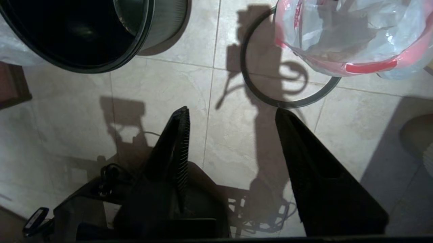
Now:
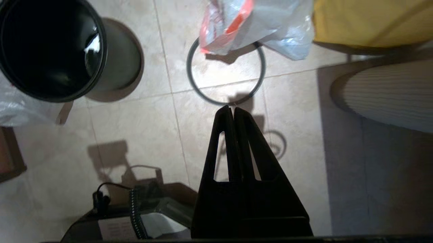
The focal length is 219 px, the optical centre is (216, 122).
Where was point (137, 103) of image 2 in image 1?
[168, 66]
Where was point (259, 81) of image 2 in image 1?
[325, 88]
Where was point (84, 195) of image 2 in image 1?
[91, 142]
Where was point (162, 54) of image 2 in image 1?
[216, 13]
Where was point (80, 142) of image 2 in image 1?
[93, 89]
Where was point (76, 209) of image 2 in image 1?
[81, 153]
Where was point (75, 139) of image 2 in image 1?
[88, 84]
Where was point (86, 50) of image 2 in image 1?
out of view
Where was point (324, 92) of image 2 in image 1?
[395, 126]
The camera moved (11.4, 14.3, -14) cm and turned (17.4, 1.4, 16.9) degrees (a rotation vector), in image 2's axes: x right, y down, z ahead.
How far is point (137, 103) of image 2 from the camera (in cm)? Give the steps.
Same point in image 1: (168, 66)
Lens distortion: small
Corrected for the turn = (168, 66) rotated by (-17.4, -1.4, -16.9) degrees = (159, 149)
Disparity in y = 149 − 103 = 46 px
Pixels from centre = 149 − 122 = 27 px
Depth = (focal length × move down − pixels from centre × move ahead) ÷ disparity = (219 × 14.3 − 27 × (-14)) ÷ 46 = (3131.7 − (-378)) ÷ 46 = 3509.7 ÷ 46 = 76.3 cm
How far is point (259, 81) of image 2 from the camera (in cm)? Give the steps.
Same point in image 1: (325, 88)
Lens distortion: small
Corrected for the turn = (325, 88) rotated by (-17.4, -1.4, -16.9) degrees = (312, 125)
Disparity in x = 312 − 259 = 53 px
Pixels from centre = 312 − 216 = 96 px
Depth = (focal length × move right − pixels from centre × move ahead) ÷ disparity = (219 × 11.4 − 96 × (-14)) ÷ 53 = (2496.6 − (-1344)) ÷ 53 = 3840.6 ÷ 53 = 72.5 cm
